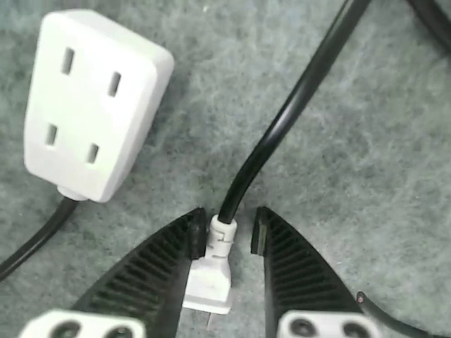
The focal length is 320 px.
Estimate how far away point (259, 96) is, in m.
0.103
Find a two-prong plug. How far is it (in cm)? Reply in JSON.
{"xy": [209, 278], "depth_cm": 12.0}
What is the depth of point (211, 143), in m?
0.109
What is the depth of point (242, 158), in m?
0.112
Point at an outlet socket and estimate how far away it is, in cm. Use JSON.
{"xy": [88, 105], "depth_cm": 8.3}
